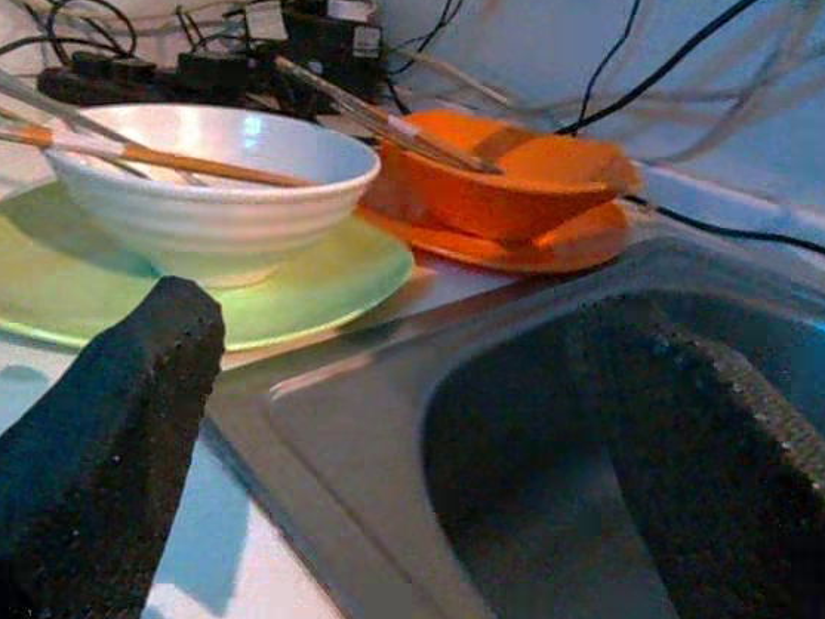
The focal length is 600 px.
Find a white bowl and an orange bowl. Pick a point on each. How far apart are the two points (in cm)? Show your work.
White bowl: pixel (221, 234), depth ≈ 24.6 cm
Orange bowl: pixel (477, 205), depth ≈ 36.7 cm
Offset in the image plane ≈ 13.2 cm
Depth offset = 36.7 − 24.6 = 12.1 cm
Straight-line distance = √(offset in the image plane² + depth offset²) = √(13.2² + 12.1²) = 17.9 cm
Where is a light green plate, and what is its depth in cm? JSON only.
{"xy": [27, 267], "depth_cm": 27.6}
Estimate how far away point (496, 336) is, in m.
0.304
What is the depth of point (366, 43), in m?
0.716
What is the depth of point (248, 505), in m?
0.185
